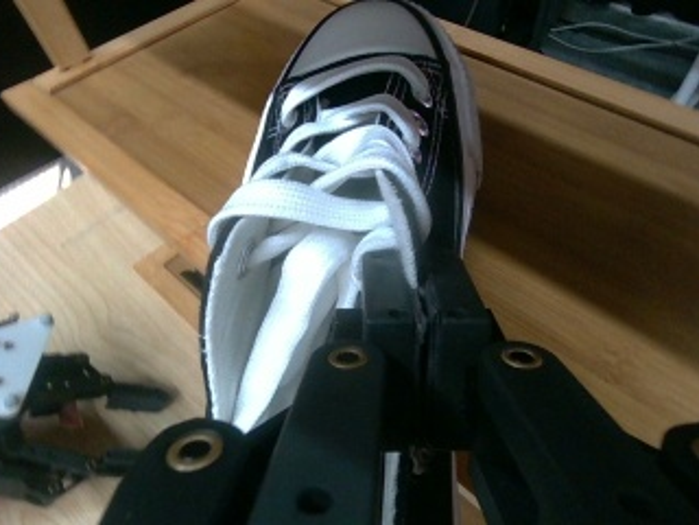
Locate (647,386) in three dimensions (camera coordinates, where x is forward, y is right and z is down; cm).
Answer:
(16.1, 10.3, 4.3)

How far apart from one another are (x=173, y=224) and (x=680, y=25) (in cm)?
213.2

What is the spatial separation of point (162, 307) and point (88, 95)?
191 millimetres

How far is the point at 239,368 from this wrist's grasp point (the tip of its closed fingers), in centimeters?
5.3

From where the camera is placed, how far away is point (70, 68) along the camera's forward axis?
30.3 cm

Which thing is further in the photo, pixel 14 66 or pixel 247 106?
pixel 14 66

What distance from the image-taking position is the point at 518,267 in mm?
194

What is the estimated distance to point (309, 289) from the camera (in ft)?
0.388

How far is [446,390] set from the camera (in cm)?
8.0

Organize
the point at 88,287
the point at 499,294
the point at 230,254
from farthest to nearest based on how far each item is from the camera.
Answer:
the point at 88,287, the point at 499,294, the point at 230,254

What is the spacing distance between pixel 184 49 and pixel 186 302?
202 millimetres

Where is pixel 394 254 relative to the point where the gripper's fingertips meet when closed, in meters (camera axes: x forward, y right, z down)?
(0.000, -0.001, -0.008)

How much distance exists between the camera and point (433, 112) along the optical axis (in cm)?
15.4

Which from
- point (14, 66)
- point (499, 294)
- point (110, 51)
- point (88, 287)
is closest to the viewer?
point (499, 294)

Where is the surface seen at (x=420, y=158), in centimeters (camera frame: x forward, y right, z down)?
(14.6, 2.2, -3.2)

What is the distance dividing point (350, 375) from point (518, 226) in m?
0.161

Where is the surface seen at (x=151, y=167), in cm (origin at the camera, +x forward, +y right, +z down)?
(24.4, -10.1, -4.9)

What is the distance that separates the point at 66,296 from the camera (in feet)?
1.428

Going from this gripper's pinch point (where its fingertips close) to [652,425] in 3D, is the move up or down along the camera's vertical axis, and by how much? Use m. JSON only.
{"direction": "down", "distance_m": 0.047}

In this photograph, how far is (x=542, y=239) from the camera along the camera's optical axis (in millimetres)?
202

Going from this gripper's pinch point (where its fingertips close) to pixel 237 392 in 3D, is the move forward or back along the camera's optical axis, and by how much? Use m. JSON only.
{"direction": "forward", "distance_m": 0.018}

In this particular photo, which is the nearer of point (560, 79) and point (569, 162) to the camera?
point (569, 162)

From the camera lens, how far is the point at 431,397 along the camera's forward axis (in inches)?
3.18

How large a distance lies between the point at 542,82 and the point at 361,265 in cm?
22.1

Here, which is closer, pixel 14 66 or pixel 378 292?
pixel 378 292

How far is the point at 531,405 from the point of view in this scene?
61 mm

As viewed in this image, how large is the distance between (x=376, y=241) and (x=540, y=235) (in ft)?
0.382
